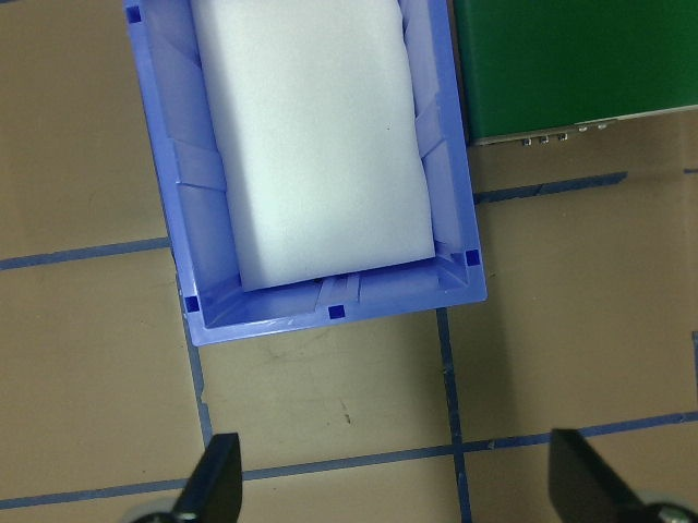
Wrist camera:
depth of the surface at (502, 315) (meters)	0.501
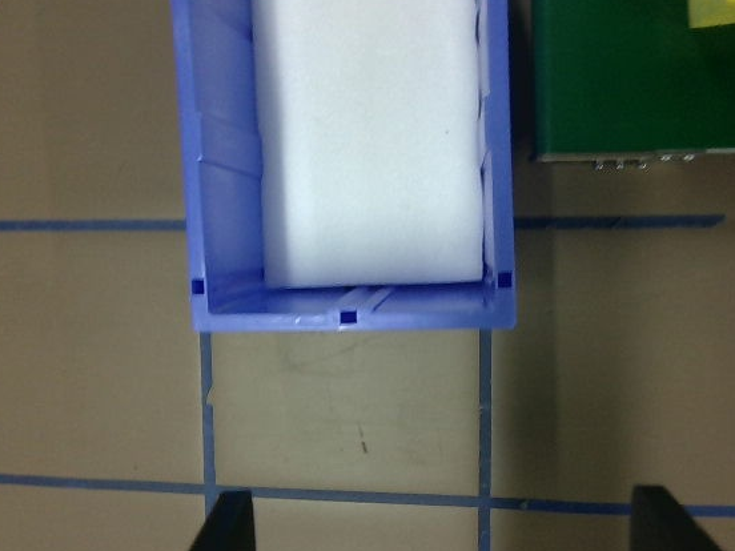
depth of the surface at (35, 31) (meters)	0.562
